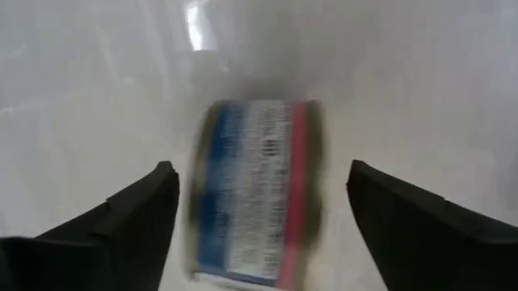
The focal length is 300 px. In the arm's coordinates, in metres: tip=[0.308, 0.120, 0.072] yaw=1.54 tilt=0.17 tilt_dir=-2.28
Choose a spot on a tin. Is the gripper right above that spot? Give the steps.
Tin: at (254, 193)
Where the gripper would land: (262, 178)
Gap right in the picture ≈ -0.003 m
Gap up in the picture ≈ -0.003 m
Picture right, in the arm's axes = (cos(yaw), sin(yaw)) = (cos(1.54), sin(1.54)) = (0.031, 1.000)
Picture up, in the arm's axes = (-sin(yaw), cos(yaw)) = (-1.000, 0.031)
Move = gap right × picture right + gap up × picture up = -0.003 × (0.031, 1.000) + (-0.003) × (-1.000, 0.031) = (0.003, -0.003) m
Target = tip + move = (0.308, 0.120) + (0.003, -0.003) = (0.311, 0.117) m
Distance to move = √(0.003² + (-0.003)²) = 0.004 m
Lined up (within 0.02 m)? 0.004 < 0.02, so yes
